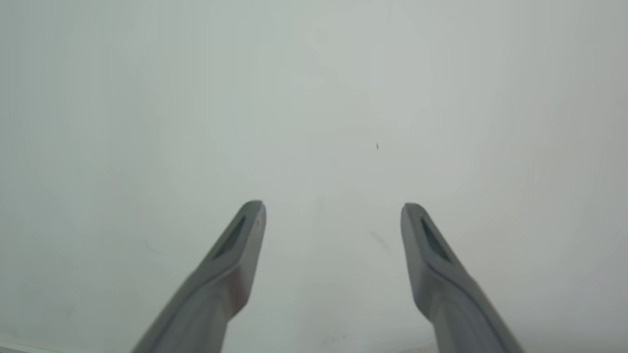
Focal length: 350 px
(1) What depth does the camera see the spot at pixel (139, 76) at in centimeters?
Solution: 56.7
(2) Camera-wise, the spot at pixel (9, 199) or the spot at pixel (479, 117), which is closer?
Solution: spot at pixel (479, 117)
(3) Please determine how far apart the spot at pixel (3, 227) and the spot at pixel (17, 227) are. (in centimeters)
Solution: 3.3
(4) distance from camera to the spot at pixel (3, 227) in centimeters?
Solution: 70.3
(5) How far off is the spot at pixel (17, 227) from whoever took this picture in centimeters?
Solution: 69.7
